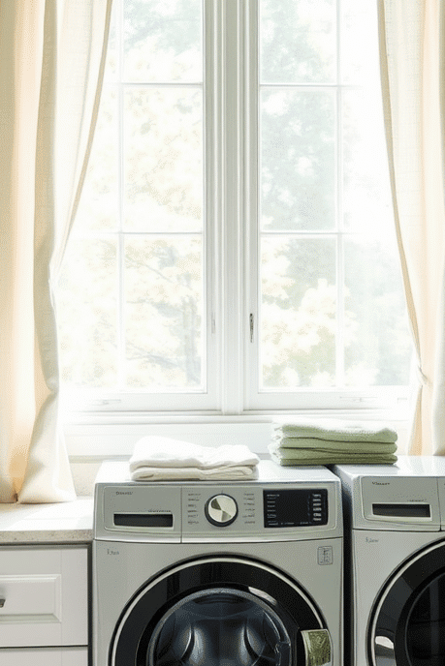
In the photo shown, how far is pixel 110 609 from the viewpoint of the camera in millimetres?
2603

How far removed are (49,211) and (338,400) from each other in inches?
39.2

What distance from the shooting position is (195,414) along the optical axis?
3329 mm

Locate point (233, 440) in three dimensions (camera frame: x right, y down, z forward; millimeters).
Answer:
(32, 316, 3325)

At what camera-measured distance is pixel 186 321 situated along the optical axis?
3.35 meters

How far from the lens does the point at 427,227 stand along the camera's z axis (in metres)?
3.17

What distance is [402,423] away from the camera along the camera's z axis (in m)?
3.31

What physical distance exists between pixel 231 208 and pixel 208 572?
1157 mm

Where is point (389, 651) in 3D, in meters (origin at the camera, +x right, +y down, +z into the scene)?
(0.39, 0.74, 2.62)

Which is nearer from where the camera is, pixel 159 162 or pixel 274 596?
pixel 274 596

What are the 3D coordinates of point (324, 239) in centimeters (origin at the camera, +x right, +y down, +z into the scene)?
(30, -28, 337)

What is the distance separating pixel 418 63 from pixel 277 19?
1.54ft

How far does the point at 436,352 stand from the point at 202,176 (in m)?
0.86

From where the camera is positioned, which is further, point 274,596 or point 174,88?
point 174,88

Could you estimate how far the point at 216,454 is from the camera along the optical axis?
2.78 meters

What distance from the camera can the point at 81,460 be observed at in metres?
3.28

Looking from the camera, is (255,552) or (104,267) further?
(104,267)

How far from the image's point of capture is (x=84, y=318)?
3328 mm

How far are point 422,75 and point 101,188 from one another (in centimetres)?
97

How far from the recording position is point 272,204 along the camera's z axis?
3.36 metres

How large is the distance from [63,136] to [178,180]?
1.29ft
